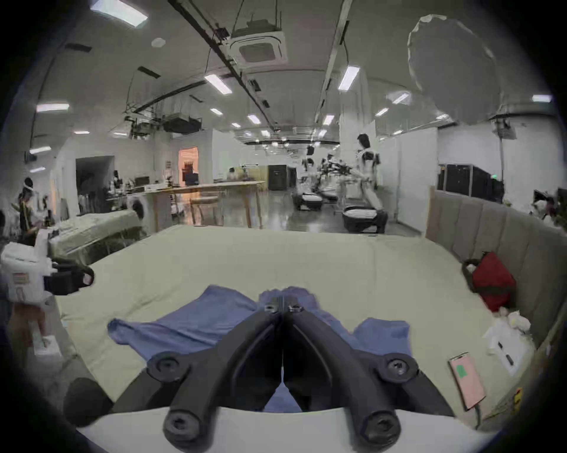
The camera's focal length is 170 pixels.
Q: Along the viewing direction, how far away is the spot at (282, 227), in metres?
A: 2.769 m
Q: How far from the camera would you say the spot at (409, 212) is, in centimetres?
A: 245.6 cm
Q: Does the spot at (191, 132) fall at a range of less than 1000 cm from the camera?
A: Yes
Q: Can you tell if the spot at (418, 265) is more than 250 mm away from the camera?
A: Yes
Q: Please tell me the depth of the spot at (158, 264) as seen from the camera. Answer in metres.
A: 0.630 m
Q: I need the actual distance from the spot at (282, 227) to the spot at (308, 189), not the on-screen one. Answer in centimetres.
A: 175.6 cm
